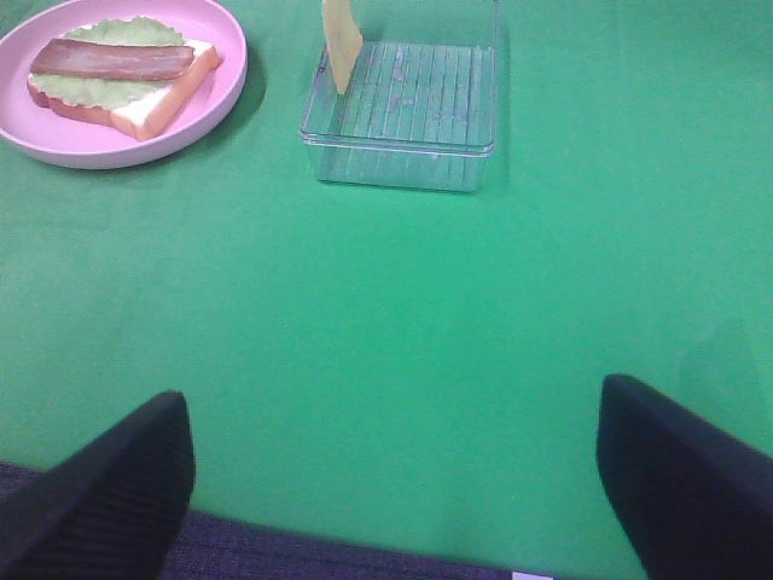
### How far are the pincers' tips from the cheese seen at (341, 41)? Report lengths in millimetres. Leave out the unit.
426

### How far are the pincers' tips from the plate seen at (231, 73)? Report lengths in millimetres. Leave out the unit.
441

